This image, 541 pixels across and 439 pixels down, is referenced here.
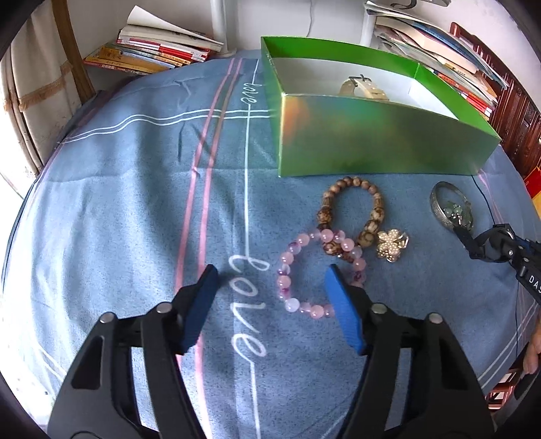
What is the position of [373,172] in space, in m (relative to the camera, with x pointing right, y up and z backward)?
(0.090, 0.037, -0.164)

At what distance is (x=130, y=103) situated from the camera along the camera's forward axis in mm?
254

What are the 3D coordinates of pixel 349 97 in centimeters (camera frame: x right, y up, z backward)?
(4.6, 6.9, -10.2)

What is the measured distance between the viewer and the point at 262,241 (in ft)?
0.446

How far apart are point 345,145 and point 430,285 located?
124 mm

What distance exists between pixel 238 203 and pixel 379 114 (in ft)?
0.386

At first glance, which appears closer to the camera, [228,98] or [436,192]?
[436,192]

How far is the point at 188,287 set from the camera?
0.295ft

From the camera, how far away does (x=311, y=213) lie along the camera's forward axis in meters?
0.147

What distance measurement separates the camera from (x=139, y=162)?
17.2 cm

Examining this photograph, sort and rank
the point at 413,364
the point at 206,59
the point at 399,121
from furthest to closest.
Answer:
the point at 206,59, the point at 399,121, the point at 413,364

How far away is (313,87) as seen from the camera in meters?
0.250

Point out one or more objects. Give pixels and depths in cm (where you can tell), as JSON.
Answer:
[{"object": "pink bead bracelet", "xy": [287, 266]}, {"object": "pearl flower brooch", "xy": [392, 244], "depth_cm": 12.0}, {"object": "brown bead bracelet", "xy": [338, 189]}, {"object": "beige watch", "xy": [361, 87], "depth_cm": 14.8}, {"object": "green box", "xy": [372, 141], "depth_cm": 13.2}]

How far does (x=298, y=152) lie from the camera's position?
0.457 feet

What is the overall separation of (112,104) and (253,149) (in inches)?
13.39

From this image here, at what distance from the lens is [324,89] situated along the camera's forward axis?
24.9cm

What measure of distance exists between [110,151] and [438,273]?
359 mm

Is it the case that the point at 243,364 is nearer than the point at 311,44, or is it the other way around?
the point at 243,364
